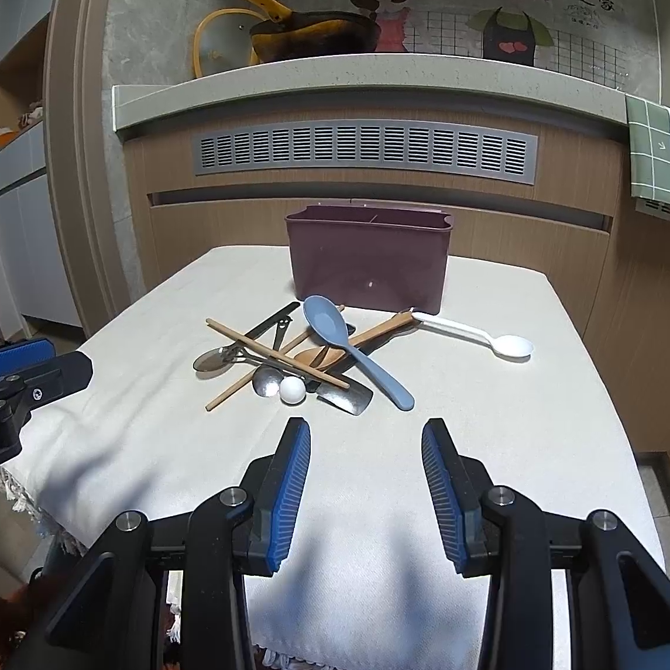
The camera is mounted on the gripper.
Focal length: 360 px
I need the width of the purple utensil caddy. 17.5 centimeters
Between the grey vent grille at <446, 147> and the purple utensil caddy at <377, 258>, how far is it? 24.5 centimeters
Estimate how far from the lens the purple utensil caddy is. 38.3 centimeters
